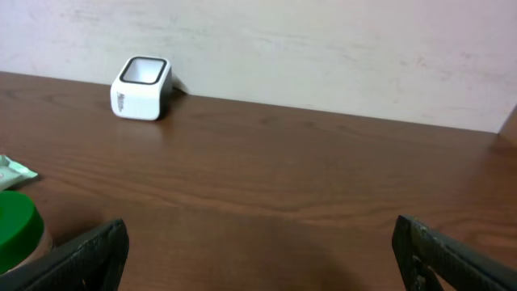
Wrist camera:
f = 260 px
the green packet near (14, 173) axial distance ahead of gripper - 195 mm
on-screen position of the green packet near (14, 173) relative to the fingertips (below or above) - above
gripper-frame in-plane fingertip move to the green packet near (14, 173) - left by 291 mm, then down by 90 mm
